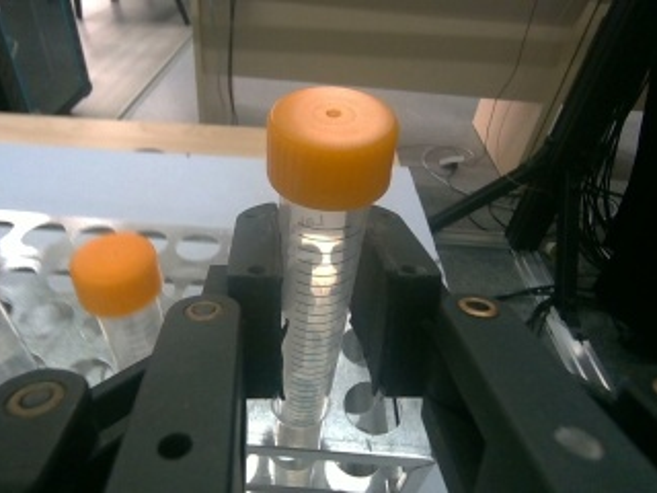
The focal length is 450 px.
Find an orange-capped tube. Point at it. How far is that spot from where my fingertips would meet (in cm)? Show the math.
Where the fingertips would meet: pixel (317, 280), depth ≈ 11.2 cm
Orange-capped tube: pixel (116, 263), depth ≈ 10.7 cm
Forward = object depth - fingertip depth = 10.7 - 11.2 = -0.5 cm
Right of the fingertips ≈ -4.9 cm
Down from the fingertips ≈ -0.4 cm
Straight-line distance = √(forward² + right² + down²) = √((-0.5)² + (-4.9)² + (-0.4)²) = 4.9 cm
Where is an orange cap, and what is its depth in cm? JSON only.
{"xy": [333, 126], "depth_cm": 6.9}
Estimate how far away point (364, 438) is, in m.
0.133
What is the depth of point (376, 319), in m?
0.084
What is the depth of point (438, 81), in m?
1.405
